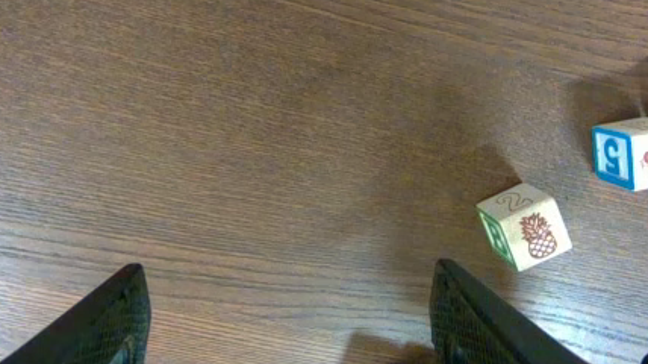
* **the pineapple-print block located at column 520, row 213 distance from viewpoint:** 24.6 cm
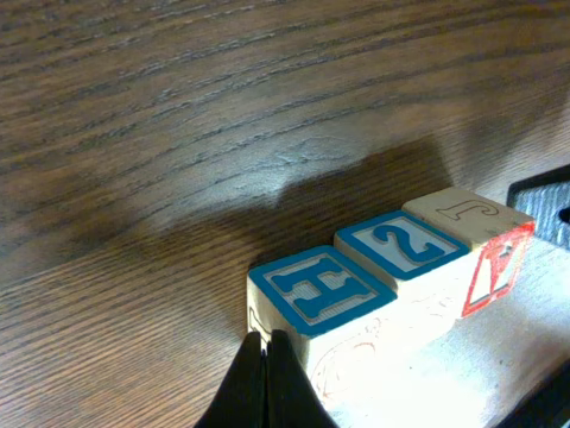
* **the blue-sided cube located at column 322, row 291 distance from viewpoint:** 9.9 cm
